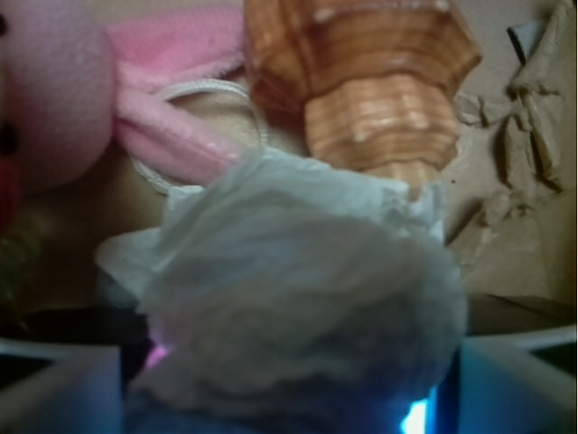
Along the viewing direction, how far away is the point at (387, 35)?
1. 7.5 cm 2. 3.5 cm
2.
Compute the depth of the point at (461, 227) in camera coordinates.
1. 6.3 cm 2. 2.1 cm 3. 11.1 cm 4. 3.6 cm
1.
Quick sanity check: the point at (541, 102) more than 10 cm out from the camera?
1. Yes 2. No
2.
Compute the depth of the point at (548, 228) in camera coordinates.
1. 6.1 cm 2. 9.1 cm 3. 4.1 cm
1.
Can you measure the point at (498, 123) to the point at (461, 227)?
1. 1.3 cm 2. 2.4 cm
2.
How far into the scene is the point at (121, 102), counting from the camera?
1. 1.7 cm 2. 3.0 cm 3. 5.1 cm
3.
Could you estimate how far the point at (462, 194) is from the camera?
1. 6.3 cm 2. 10.7 cm 3. 3.7 cm
1.
depth from camera for the point at (498, 123)
1. 59.6 cm 2. 27.9 cm 3. 6.1 cm 4. 13.0 cm
3.
